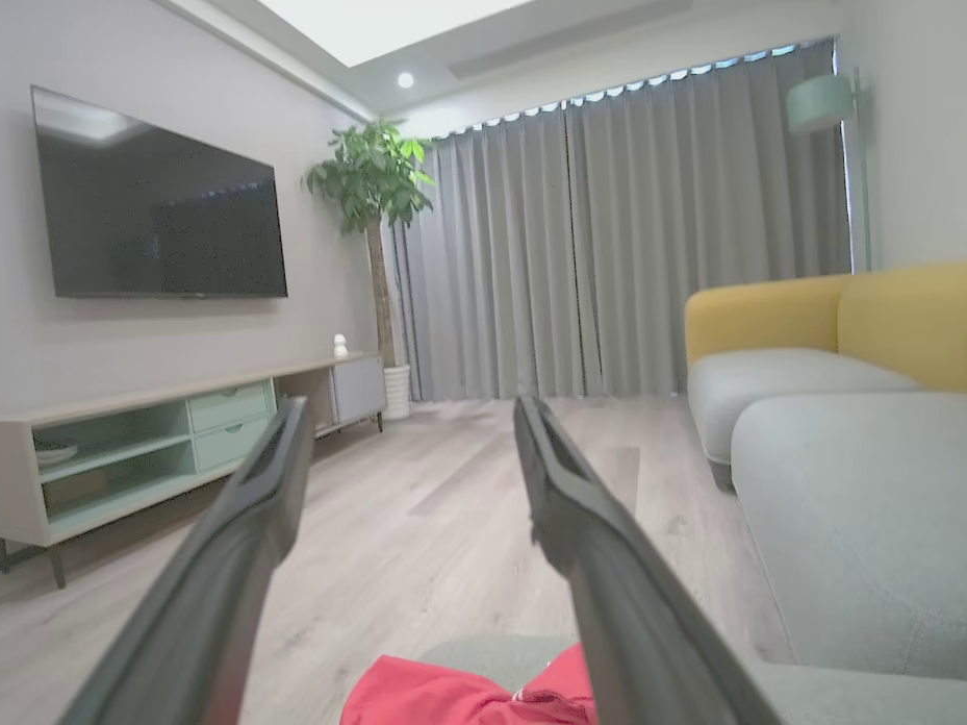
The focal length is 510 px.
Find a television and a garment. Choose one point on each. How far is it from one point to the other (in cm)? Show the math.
Television: pixel (160, 220), depth ~ 211.5 cm
Garment: pixel (463, 696), depth ~ 33.5 cm
Offset across the image ~ 137.2 cm
Depth offset = 211.5 - 33.5 = 178.0 cm
Distance = sqrt(offset across the image**2 + depth offset**2) = sqrt(137.2**2 + 178.0**2) = 224.7 cm
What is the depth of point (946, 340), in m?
1.389
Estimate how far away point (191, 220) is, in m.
2.248
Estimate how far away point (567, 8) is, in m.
2.891
